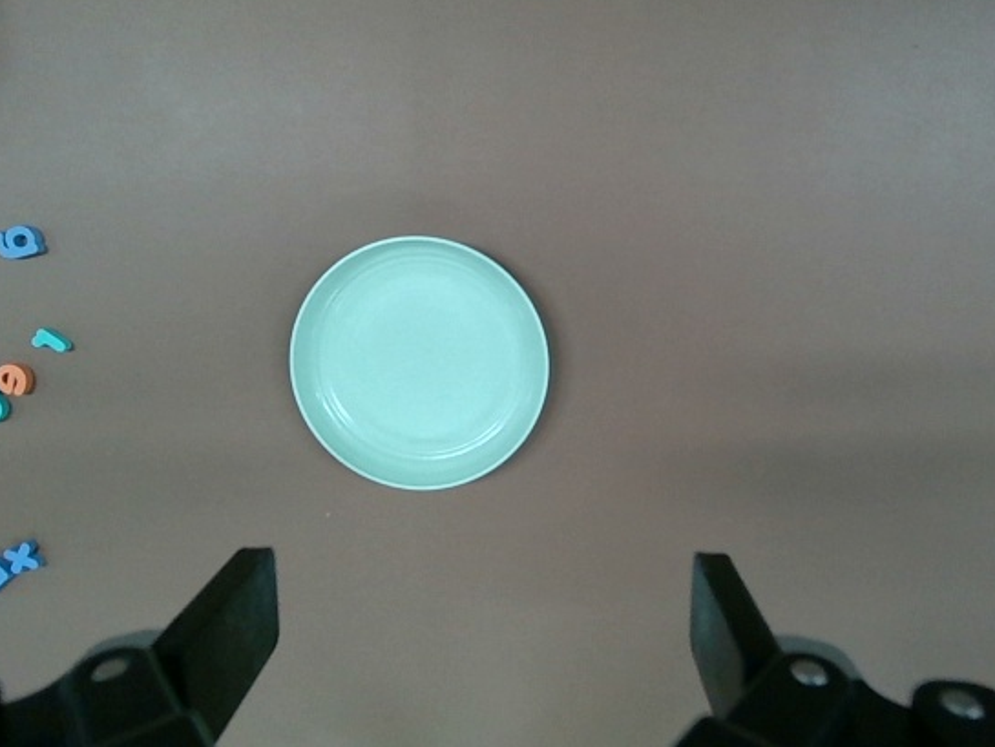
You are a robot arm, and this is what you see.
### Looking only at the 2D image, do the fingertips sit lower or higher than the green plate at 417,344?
lower

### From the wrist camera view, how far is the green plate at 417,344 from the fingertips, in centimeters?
40.6

